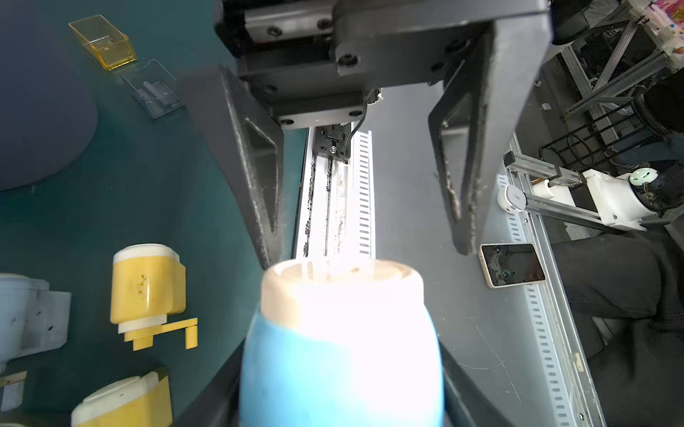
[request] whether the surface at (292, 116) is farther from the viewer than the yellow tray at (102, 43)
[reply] Nope
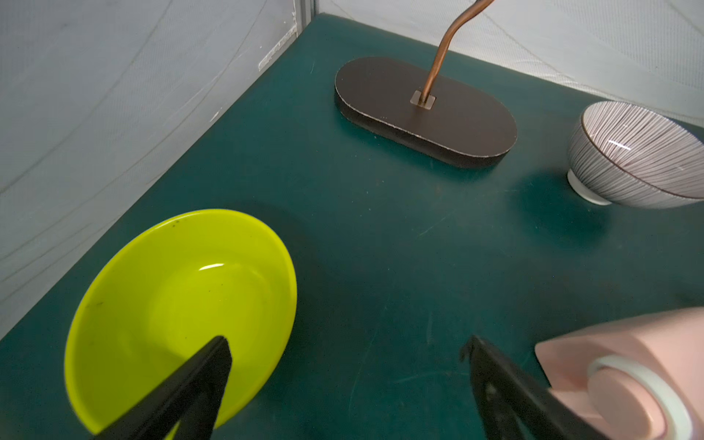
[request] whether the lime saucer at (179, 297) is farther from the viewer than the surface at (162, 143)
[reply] Nope
